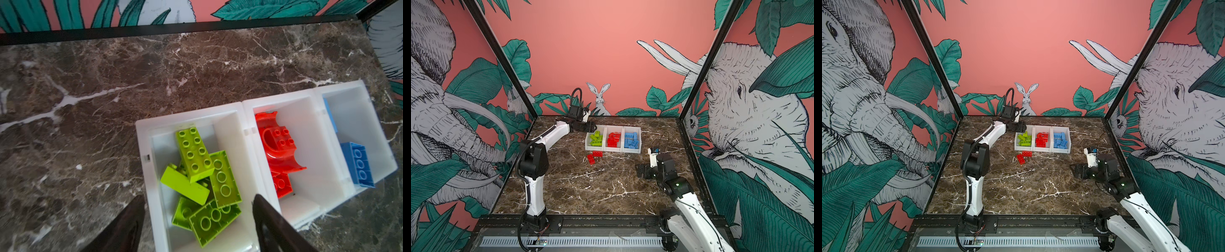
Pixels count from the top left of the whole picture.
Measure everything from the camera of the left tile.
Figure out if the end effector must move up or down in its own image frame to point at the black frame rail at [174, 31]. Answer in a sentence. To aim directly at the black frame rail at [174, 31], the end effector must shift, in its own camera frame, up.
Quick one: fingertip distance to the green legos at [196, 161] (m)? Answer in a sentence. Distance from the claw tips to the green legos at [196, 161] is estimated at 0.082 meters.
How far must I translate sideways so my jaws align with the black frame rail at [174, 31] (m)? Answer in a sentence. Centering the tool tip on the black frame rail at [174, 31] calls for a sideways translation of 0.040 meters left.
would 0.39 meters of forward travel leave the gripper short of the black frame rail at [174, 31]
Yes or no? No
